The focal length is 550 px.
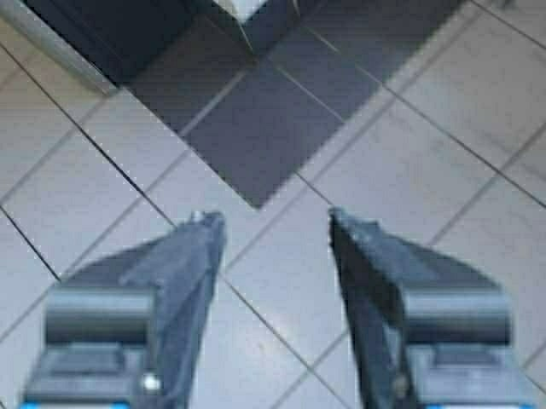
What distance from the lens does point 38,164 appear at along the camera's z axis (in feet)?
4.698

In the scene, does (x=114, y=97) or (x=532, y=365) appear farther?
(x=114, y=97)

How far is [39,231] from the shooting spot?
137.9 cm

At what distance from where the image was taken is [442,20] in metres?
1.312

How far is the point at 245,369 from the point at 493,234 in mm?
606

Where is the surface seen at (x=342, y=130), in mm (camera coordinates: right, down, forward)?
(111, -138, 1292)

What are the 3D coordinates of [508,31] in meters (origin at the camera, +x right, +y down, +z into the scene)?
(0.496, -0.370, 1.278)

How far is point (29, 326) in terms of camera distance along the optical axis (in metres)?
1.314

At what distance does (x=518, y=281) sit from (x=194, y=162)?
783mm

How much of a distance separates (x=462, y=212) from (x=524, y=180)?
0.149m

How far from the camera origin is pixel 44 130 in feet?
4.789

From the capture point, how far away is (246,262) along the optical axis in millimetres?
1253

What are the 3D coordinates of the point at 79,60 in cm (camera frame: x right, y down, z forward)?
(-49.4, -29.8, 126.4)

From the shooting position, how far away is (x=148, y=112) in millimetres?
1412

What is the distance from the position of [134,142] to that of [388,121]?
0.636 m

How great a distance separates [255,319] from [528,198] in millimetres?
647

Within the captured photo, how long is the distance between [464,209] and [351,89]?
0.387m

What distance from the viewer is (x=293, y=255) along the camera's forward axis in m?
1.238

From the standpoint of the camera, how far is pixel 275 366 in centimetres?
118.1
